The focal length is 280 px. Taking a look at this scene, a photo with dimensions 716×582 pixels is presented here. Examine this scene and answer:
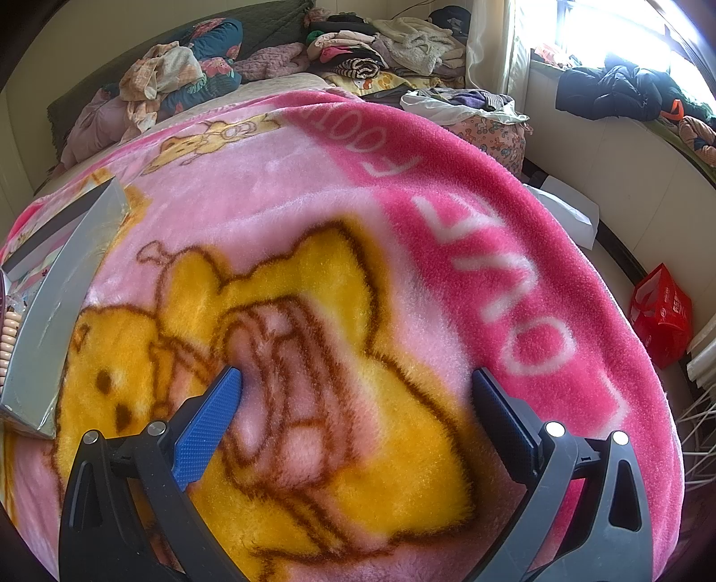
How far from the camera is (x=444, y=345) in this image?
0.318ft

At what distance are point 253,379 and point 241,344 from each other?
0.02 metres

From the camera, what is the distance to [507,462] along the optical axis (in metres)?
0.06

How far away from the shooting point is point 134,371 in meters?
0.09

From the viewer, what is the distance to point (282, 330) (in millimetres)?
107

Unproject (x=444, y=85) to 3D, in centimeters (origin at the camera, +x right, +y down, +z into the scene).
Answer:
(46.1, -108.3, 106.3)

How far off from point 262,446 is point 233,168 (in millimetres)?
226

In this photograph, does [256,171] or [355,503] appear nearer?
[355,503]

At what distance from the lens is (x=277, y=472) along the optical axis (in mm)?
71

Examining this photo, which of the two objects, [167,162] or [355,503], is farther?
[167,162]

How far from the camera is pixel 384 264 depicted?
0.12 meters

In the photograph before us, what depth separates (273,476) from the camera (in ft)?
0.23

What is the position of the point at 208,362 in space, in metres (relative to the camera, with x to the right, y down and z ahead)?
(-0.060, 0.028, 0.098)

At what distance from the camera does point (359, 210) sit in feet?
0.43

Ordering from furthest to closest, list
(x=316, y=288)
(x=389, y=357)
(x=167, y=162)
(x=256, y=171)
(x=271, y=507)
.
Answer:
(x=167, y=162)
(x=256, y=171)
(x=316, y=288)
(x=389, y=357)
(x=271, y=507)

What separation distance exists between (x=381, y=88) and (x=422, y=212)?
1350 millimetres

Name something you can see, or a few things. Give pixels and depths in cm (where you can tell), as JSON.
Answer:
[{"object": "silver-grey box", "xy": [58, 309]}, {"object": "bed", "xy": [298, 179], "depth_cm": 18.0}, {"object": "beaded bracelet", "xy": [9, 345]}, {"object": "red bag", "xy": [662, 314]}]

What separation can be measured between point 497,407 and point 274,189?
17.9cm
